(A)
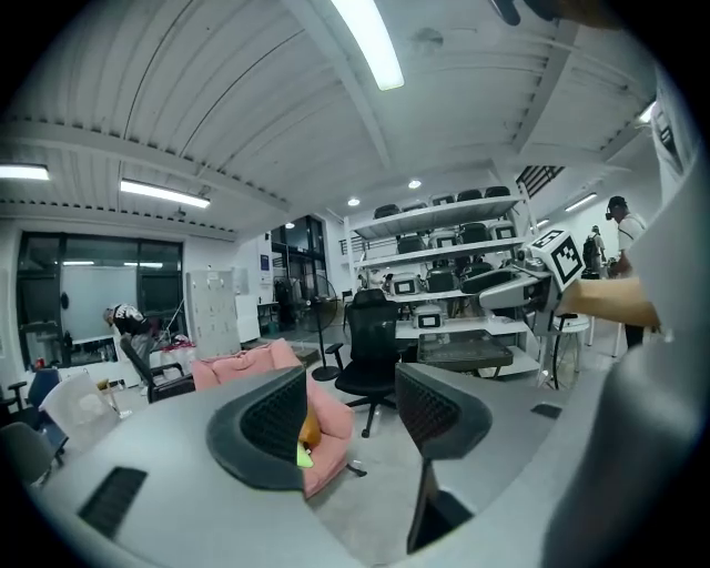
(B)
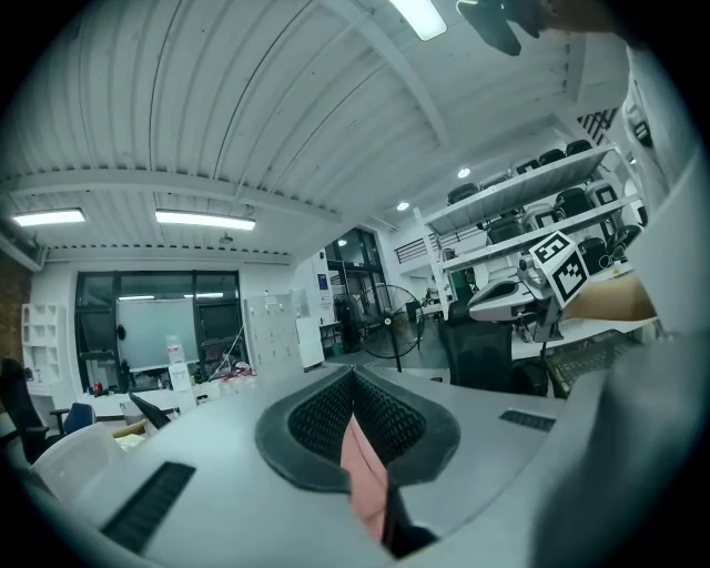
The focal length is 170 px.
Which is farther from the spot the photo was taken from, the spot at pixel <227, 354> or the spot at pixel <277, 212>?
I'd go with the spot at pixel <227, 354>.

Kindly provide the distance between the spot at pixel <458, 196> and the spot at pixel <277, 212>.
2.33 m

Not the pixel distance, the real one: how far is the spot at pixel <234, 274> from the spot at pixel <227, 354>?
About 1.67 m apart.

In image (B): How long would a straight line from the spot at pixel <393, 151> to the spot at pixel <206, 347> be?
Approximately 4.29 m.

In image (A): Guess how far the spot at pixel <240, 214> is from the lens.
I'd say 2.82 m.

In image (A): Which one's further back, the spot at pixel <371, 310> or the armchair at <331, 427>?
It would be the spot at pixel <371, 310>.

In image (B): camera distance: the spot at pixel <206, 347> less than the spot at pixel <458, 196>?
no

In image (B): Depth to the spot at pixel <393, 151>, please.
Roughly 1.58 m from the viewpoint.

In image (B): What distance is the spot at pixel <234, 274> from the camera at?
3.20 m, roughly.

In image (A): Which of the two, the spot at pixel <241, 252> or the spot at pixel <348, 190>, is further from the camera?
The more distant is the spot at pixel <241, 252>.

